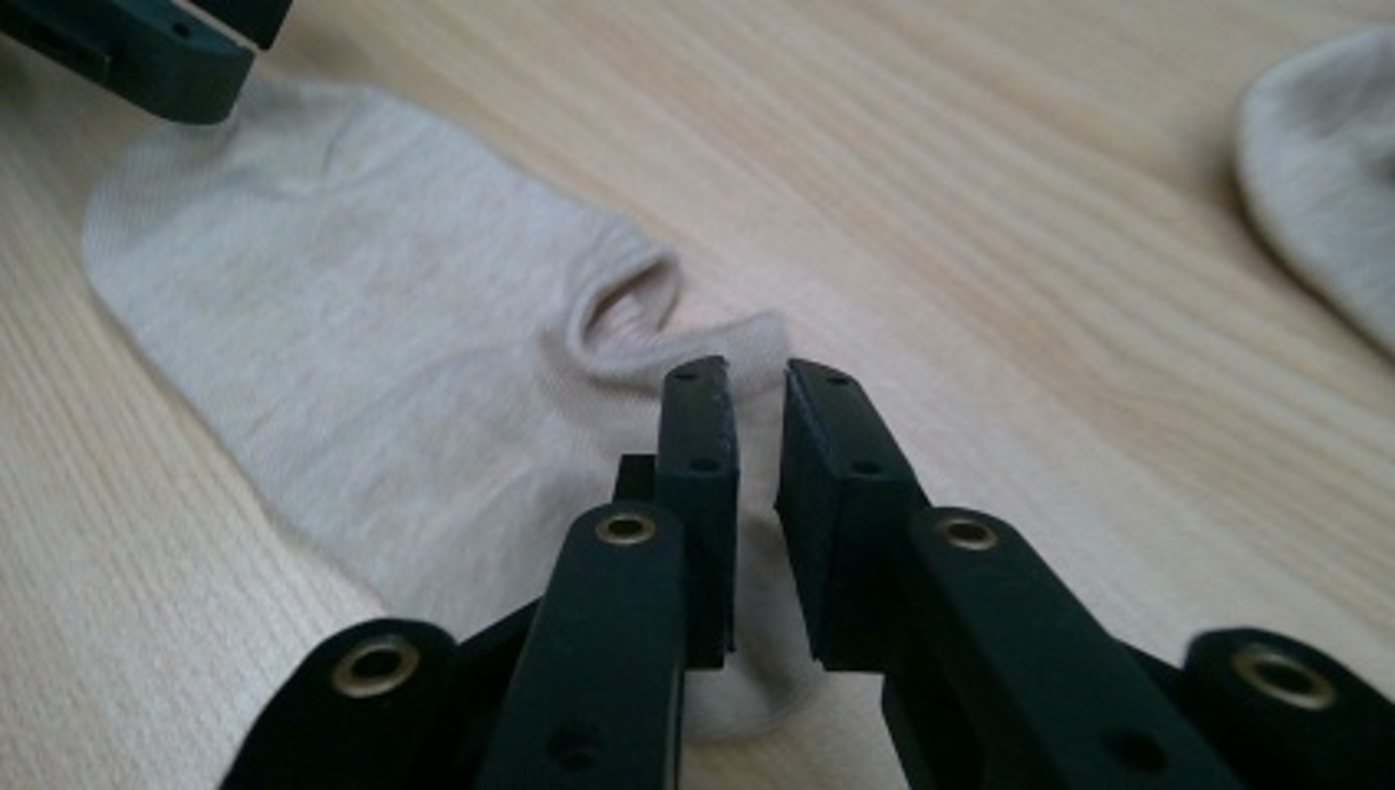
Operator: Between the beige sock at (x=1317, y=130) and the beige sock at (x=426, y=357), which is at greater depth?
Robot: the beige sock at (x=1317, y=130)
